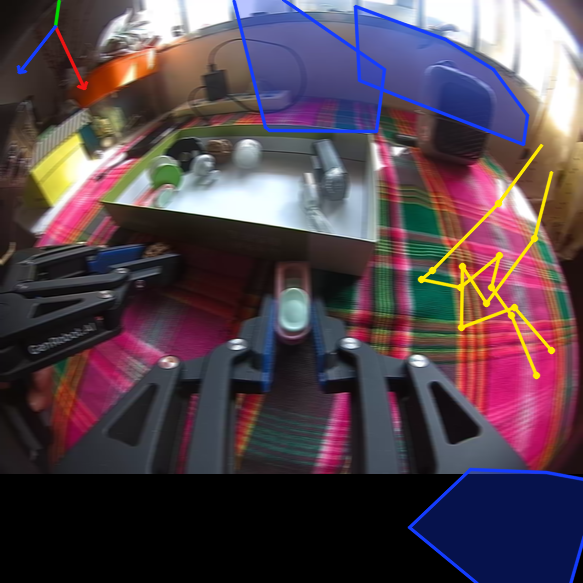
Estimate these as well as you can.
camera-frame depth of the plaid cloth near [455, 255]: 14.4 cm
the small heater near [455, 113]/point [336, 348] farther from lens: The small heater near [455, 113]
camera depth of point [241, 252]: 15.3 cm
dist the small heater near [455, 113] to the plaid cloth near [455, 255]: 18.6 cm
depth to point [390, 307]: 12.4 cm
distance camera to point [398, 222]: 17.1 cm
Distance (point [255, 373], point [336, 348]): 3.1 cm
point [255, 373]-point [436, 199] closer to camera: Point [255, 373]
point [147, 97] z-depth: 41.9 cm
